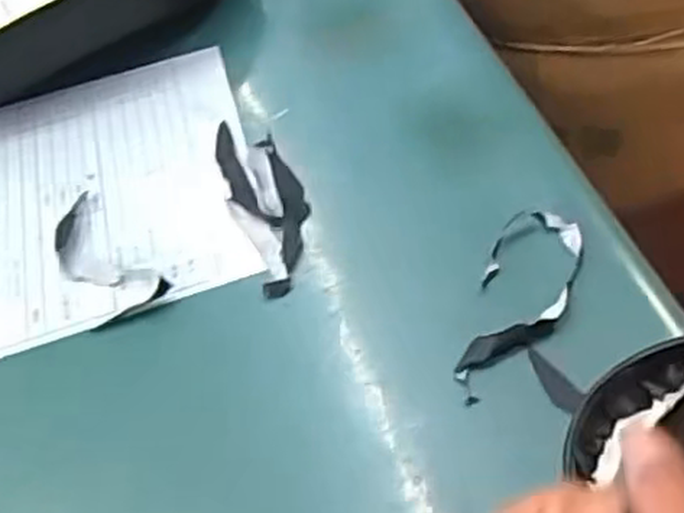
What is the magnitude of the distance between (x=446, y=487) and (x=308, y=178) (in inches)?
8.40

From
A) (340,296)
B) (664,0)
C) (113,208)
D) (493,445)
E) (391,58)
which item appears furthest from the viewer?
(664,0)

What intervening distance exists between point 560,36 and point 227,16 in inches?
13.08

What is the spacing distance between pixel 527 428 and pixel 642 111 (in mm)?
508

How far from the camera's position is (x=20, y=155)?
1.915ft

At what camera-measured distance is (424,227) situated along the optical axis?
505 mm

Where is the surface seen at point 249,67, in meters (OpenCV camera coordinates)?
(-0.067, -0.139, 0.600)

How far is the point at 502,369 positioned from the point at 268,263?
15.1 centimetres

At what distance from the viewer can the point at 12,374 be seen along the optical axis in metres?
0.487

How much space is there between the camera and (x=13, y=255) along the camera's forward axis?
532mm

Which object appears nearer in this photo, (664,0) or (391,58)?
(391,58)

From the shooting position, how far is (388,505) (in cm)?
43.3

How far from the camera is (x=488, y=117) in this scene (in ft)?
1.819

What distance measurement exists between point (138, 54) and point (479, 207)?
0.954ft

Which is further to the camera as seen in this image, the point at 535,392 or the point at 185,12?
the point at 185,12

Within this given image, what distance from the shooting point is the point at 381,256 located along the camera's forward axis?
1.624ft

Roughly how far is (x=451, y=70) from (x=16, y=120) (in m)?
0.312

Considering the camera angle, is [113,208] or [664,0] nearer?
[113,208]

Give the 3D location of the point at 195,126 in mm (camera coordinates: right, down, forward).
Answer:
(-100, -91, 575)

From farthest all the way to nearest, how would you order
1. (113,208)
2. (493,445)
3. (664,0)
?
(664,0), (113,208), (493,445)

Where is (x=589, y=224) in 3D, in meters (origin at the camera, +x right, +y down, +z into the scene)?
(0.143, -0.018, 0.470)

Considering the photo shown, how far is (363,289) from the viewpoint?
0.479 m

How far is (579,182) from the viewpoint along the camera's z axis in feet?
1.620
